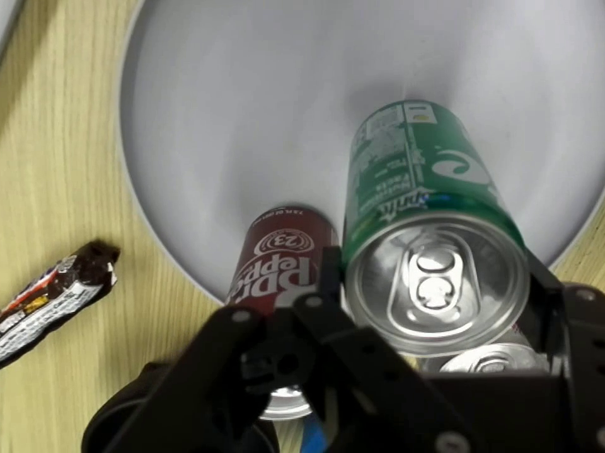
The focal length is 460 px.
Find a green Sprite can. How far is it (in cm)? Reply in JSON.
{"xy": [432, 247], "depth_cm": 13.7}
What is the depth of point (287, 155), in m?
0.257
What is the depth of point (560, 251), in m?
0.280
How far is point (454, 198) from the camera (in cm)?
13.6
